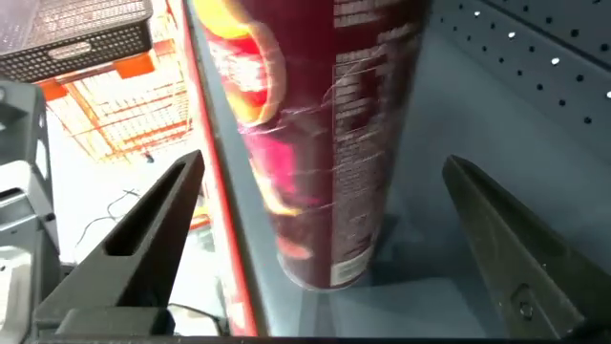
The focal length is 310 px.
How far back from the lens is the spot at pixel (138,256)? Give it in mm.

approx. 74 millimetres

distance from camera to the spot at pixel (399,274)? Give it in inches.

approx. 8.4 inches

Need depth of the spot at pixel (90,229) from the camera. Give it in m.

approx. 1.239 metres

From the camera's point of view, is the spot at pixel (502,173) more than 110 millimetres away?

yes

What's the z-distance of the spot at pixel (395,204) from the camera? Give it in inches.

approx. 9.7 inches

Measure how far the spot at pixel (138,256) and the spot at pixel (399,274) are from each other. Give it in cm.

approx. 18.0 centimetres

